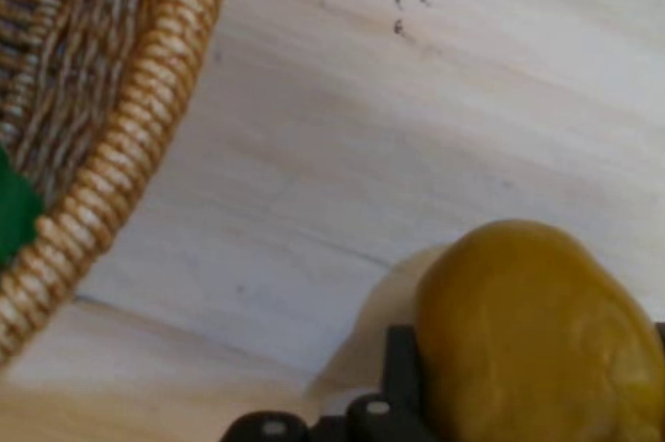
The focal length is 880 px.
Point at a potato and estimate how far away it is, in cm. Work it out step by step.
Location: (544, 362)
Endpoints: (427, 386), (664, 350)
Size in the image = √((664 − 427)² + (386 − 350)²) = 240 px
Real size ≈ 4.4 cm
Depth = focal length × real size / size in the image = 880 × 4.4 / 240 = 16.1 cm
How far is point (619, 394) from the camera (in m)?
0.15
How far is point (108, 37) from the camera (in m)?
0.22
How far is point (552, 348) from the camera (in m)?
0.16
